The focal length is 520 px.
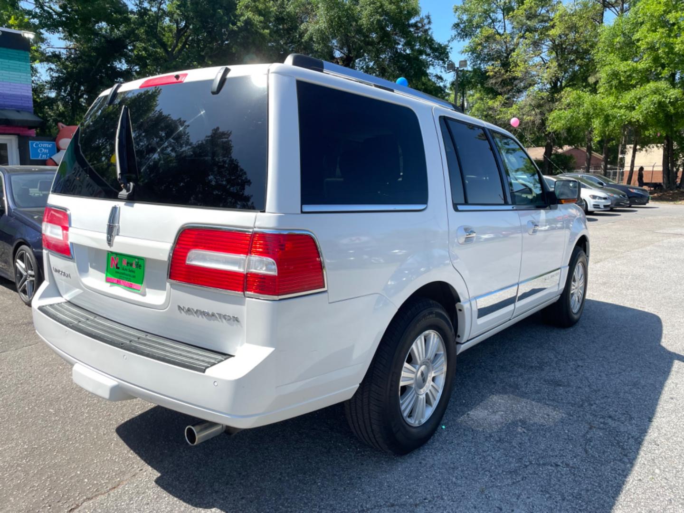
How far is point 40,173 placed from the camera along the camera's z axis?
683 cm

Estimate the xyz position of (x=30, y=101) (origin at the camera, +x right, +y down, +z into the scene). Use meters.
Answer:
(-10.31, -5.12, 17.17)

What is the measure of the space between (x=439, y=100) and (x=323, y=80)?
1.56 meters

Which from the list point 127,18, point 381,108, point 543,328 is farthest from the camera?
point 127,18

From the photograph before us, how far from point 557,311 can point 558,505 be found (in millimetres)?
2983

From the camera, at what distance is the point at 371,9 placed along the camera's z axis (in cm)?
2695

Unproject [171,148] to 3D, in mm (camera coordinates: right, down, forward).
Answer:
(-824, -523, 2510)

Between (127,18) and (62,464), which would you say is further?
(127,18)

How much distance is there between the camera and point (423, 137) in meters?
3.14

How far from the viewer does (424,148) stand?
10.3 ft

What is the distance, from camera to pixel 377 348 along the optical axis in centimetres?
266

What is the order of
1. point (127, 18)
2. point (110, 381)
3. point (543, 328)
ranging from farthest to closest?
1. point (127, 18)
2. point (543, 328)
3. point (110, 381)

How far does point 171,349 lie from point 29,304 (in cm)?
419

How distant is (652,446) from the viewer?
309cm

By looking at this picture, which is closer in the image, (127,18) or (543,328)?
(543,328)

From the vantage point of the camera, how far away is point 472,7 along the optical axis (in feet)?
116

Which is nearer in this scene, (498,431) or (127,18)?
(498,431)

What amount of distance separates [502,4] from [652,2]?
11772 millimetres

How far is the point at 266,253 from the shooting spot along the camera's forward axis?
2107 mm

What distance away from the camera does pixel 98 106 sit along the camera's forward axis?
314 centimetres

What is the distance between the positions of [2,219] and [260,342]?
5.53 metres

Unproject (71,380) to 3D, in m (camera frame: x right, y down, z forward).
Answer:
(-2.06, 0.94, 3.95)

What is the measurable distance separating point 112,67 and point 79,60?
5.05ft
